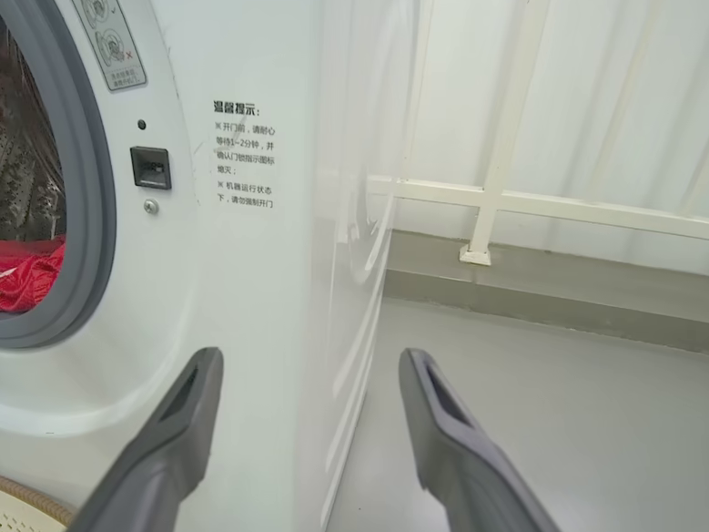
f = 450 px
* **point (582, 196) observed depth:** 97.3 cm
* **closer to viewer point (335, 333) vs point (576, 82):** point (335, 333)
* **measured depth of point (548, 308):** 92.3 cm
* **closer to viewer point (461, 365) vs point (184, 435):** point (184, 435)
